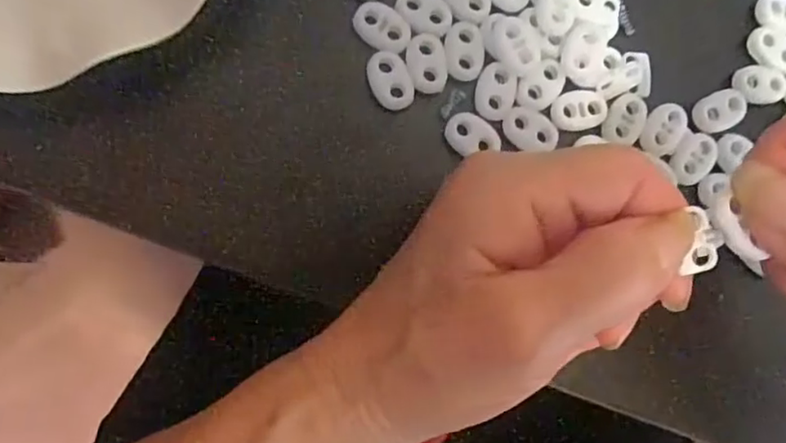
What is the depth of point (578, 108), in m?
0.236
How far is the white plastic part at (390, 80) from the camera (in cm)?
22.7
